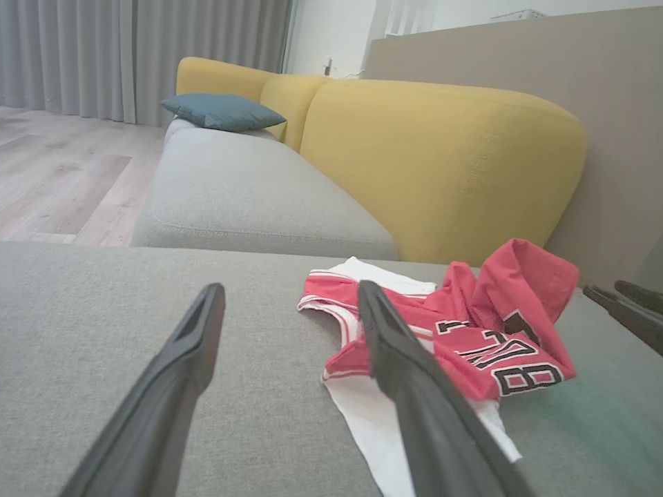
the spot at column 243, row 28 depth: 319.3 centimetres
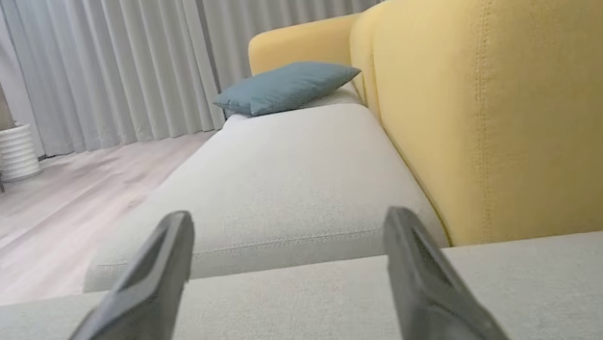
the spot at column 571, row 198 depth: 57.2 centimetres
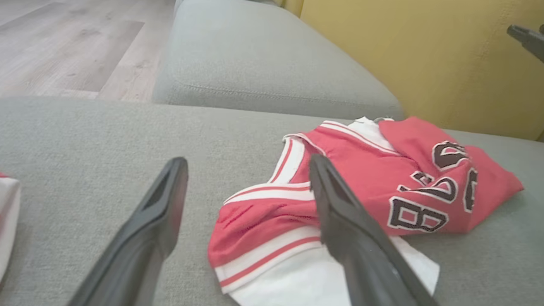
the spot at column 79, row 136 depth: 31.3 centimetres
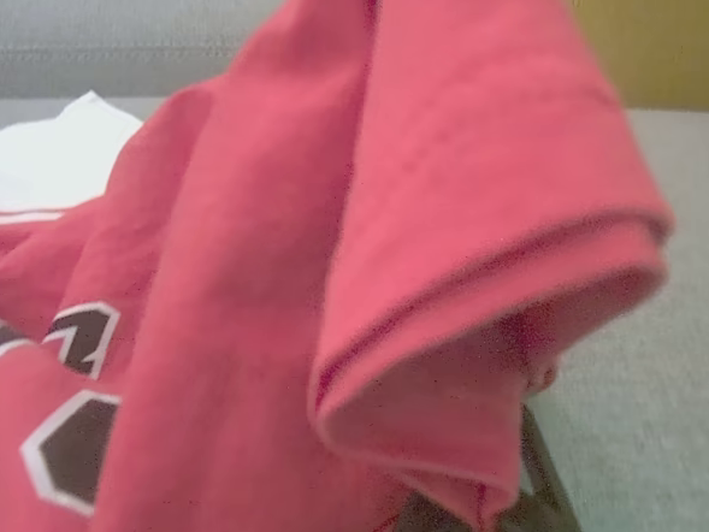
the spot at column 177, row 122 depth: 18.1 centimetres
